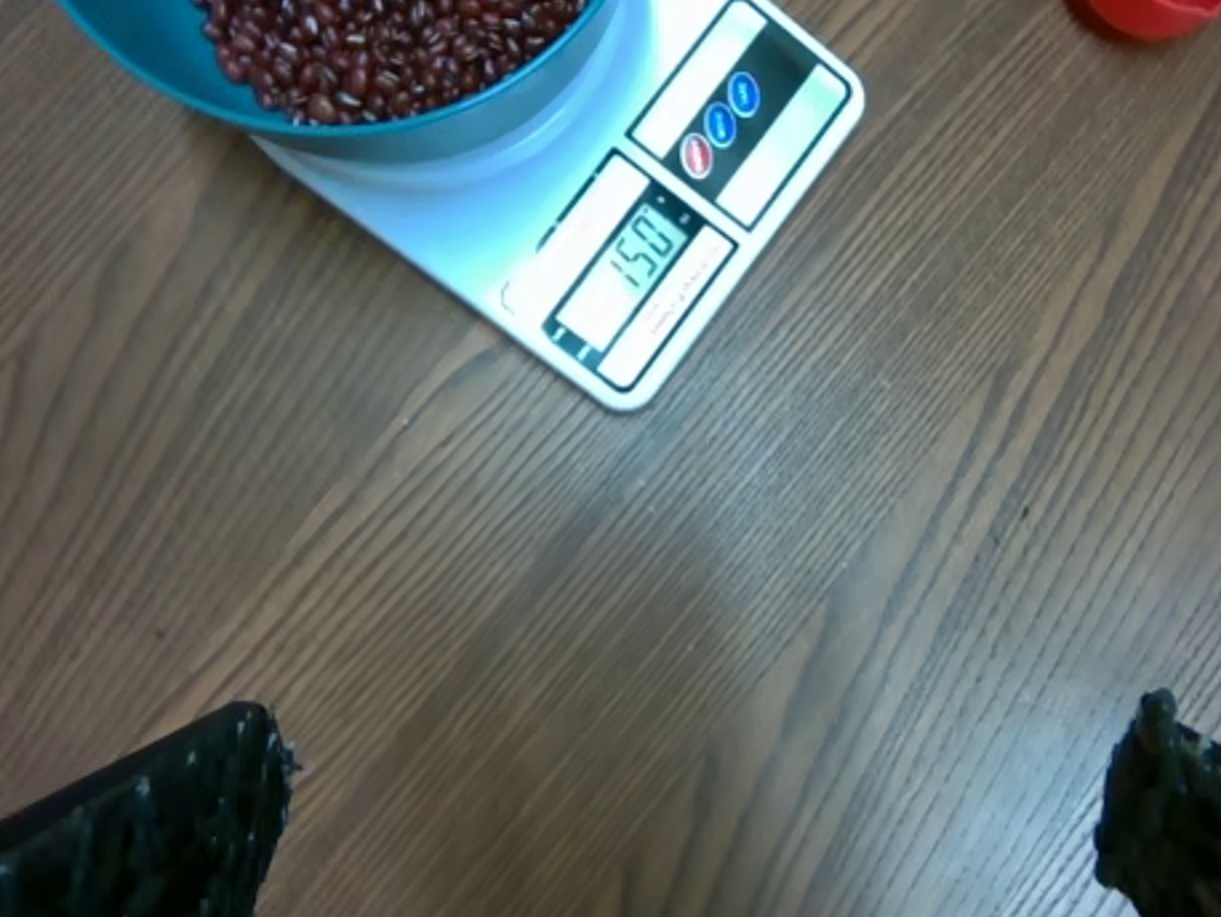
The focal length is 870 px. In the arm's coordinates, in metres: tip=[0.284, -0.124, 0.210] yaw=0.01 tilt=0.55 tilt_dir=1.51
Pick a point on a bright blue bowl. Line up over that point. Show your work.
Bright blue bowl: pixel (134, 14)
Where the gripper would land: (678, 596)
Gap right in the image ~ -0.155 m
Gap up in the image ~ 0.165 m
Image right, in the arm's axes = (cos(yaw), sin(yaw)) = (cos(0.01), sin(0.01)) = (1.000, 0.010)
Image up, in the arm's axes = (-sin(yaw), cos(yaw)) = (-0.010, 1.000)
Move = gap right * image right + gap up * image up = -0.155 * (1.000, 0.010) + 0.165 * (-0.010, 1.000) = (-0.157, 0.163) m
Target = tip + move = (0.284, -0.124) + (-0.157, 0.163) = (0.127, 0.039) m
Distance to move = sqrt((-0.157)**2 + 0.163**2) = 0.226 m
Lined up already (within 0.02 m)? 0.226 >= 0.02, so no
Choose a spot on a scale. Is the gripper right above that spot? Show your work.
Scale: pixel (590, 227)
Where the gripper would land: (678, 596)
Gap right in the image ~ -0.033 m
Gap up in the image ~ 0.128 m
Image right, in the arm's axes = (cos(yaw), sin(yaw)) = (cos(0.01), sin(0.01)) = (1.000, 0.010)
Image up, in the arm's axes = (-sin(yaw), cos(yaw)) = (-0.010, 1.000)
Move = gap right * image right + gap up * image up = -0.033 * (1.000, 0.010) + 0.128 * (-0.010, 1.000) = (-0.034, 0.128) m
Target = tip + move = (0.284, -0.124) + (-0.034, 0.128) = (0.250, 0.004) m
Distance to move = sqrt((-0.034)**2 + 0.128**2) = 0.132 m
Lined up (within 0.02 m)? 0.132 >= 0.02, so no
